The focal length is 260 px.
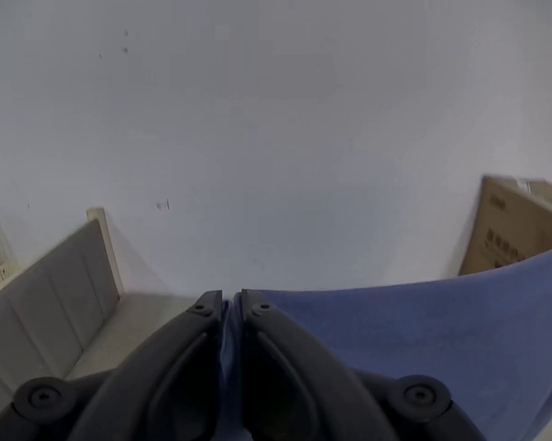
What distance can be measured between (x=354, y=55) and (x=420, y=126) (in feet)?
1.060

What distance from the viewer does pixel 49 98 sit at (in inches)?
25.15

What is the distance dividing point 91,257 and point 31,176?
20.14 inches

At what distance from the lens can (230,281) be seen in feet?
3.189

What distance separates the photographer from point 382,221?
90.1cm

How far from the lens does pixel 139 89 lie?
672 mm

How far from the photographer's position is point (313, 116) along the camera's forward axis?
744 mm

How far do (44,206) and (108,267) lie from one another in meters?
0.430

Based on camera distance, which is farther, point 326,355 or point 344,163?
point 344,163

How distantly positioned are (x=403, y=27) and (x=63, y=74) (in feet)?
3.943

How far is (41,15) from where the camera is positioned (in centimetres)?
48.0

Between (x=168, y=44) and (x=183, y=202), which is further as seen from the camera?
(x=183, y=202)

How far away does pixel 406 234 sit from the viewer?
0.928m

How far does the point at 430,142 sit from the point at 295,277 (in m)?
0.690

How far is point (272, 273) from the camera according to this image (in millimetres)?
961

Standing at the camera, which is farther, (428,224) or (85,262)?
(428,224)

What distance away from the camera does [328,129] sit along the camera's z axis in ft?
2.499

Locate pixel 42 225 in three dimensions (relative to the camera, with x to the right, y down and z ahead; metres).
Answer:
(-1.048, 0.061, 0.854)

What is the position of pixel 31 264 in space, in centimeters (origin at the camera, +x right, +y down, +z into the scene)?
(-64.5, 14.9, 48.4)

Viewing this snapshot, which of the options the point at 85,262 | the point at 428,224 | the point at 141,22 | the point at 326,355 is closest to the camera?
the point at 326,355

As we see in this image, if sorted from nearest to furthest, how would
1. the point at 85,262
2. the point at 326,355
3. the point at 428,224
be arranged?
the point at 326,355 → the point at 85,262 → the point at 428,224

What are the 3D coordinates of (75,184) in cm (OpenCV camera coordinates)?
(-76.7, -11.9, 78.8)

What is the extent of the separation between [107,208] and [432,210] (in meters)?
1.231
